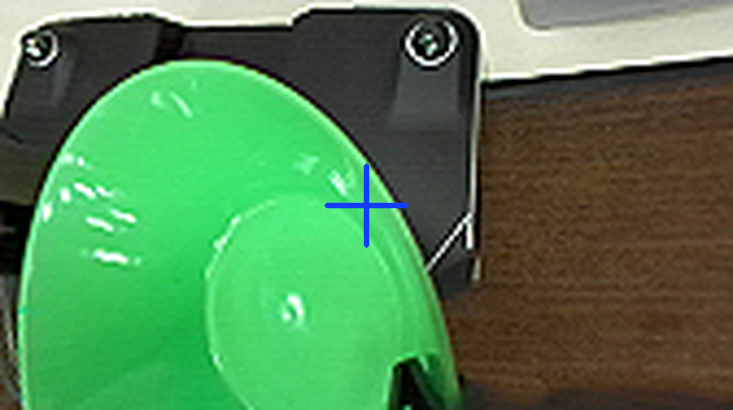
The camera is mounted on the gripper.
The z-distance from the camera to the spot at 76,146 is 0.162 m.
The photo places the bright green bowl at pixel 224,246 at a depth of 0.185 m.
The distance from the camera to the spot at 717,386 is 0.598 m.
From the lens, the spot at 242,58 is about 0.533 m away.
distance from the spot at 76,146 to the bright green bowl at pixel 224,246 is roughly 0.072 m
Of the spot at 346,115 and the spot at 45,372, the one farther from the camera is the spot at 346,115.
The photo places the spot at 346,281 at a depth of 0.163 m.
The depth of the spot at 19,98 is 0.542 m.
